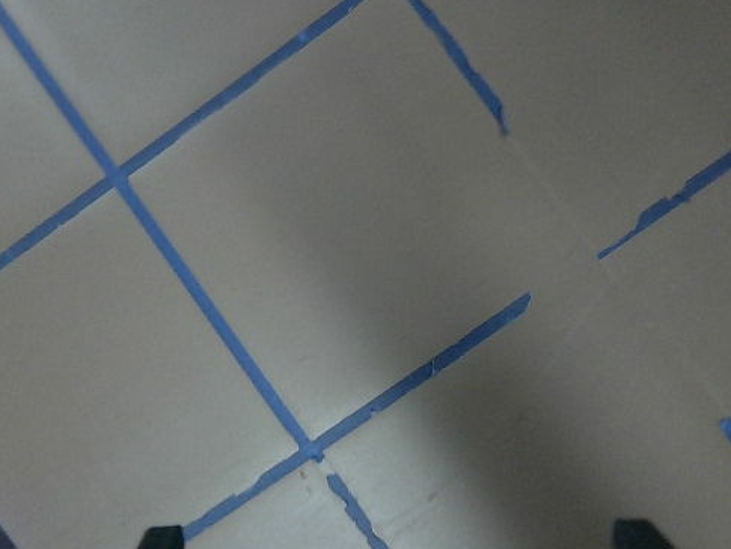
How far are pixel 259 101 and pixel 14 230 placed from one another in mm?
200

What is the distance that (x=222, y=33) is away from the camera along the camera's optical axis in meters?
0.491

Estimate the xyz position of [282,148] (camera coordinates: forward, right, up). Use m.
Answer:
(0.488, -0.058, 0.088)

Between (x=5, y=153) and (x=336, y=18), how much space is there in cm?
25.7

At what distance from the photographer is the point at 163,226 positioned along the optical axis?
1.610ft

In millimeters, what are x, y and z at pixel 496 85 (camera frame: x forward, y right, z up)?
(482, 89, 129)

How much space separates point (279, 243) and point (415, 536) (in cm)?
22.3

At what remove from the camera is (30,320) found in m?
0.494

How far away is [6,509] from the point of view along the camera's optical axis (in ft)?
1.618

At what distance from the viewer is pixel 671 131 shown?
476 millimetres

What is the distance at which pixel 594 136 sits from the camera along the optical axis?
0.479m

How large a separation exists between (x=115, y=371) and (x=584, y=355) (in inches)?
12.83

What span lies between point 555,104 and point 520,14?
6.6 centimetres

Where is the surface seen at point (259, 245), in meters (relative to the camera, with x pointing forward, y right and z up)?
(0.487, -0.074, 0.021)

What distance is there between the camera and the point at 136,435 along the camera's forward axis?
0.490 m

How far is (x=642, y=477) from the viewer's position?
474 mm

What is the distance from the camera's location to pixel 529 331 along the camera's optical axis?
1.569ft

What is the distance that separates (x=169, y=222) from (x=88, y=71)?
124 millimetres
